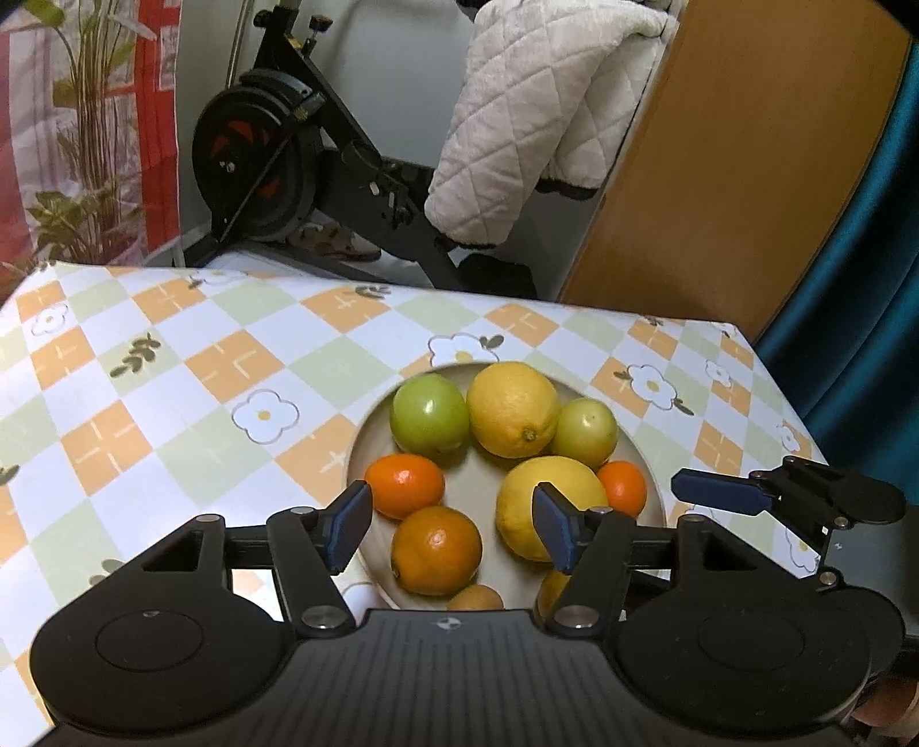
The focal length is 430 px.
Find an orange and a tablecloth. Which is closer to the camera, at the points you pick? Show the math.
Orange: at (436, 549), depth ≈ 18.0 cm
Tablecloth: at (172, 391), depth ≈ 24.7 cm
Depths: 18.0 < 24.7
Closer to the camera: orange
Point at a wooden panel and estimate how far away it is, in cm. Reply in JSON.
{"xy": [734, 172], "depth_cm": 40.5}
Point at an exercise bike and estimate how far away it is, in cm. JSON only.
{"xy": [276, 156], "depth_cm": 88.9}
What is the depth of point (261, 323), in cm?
30.9
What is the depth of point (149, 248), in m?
0.768
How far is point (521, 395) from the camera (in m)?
0.234
